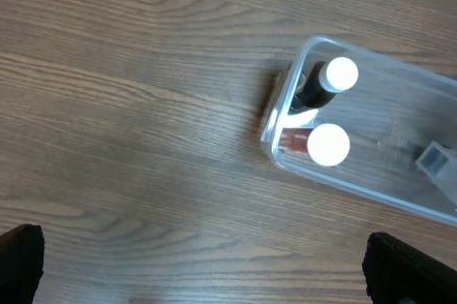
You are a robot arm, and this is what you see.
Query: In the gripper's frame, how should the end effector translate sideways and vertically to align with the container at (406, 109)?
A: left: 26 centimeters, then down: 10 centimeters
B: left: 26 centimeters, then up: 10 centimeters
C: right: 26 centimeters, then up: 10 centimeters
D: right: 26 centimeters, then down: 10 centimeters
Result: D: right: 26 centimeters, then down: 10 centimeters
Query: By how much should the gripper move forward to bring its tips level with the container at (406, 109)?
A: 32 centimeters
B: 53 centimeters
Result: A: 32 centimeters
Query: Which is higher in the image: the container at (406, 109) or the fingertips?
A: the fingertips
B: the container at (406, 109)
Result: B: the container at (406, 109)
